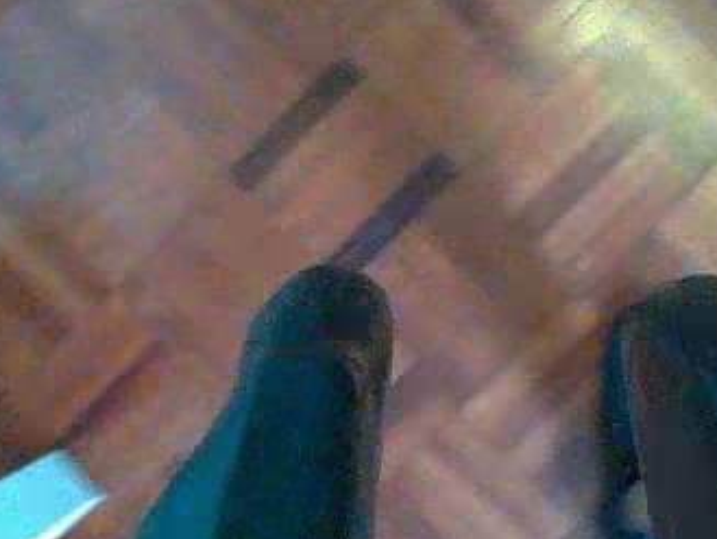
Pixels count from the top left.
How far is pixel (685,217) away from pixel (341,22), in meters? approx. 0.284 m
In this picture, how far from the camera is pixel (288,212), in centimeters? approx. 66.5 cm
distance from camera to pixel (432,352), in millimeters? approx. 658 mm
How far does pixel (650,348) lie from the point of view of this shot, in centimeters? approx. 8.9 cm
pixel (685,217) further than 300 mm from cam yep
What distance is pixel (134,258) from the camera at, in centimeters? approx. 69.0 cm
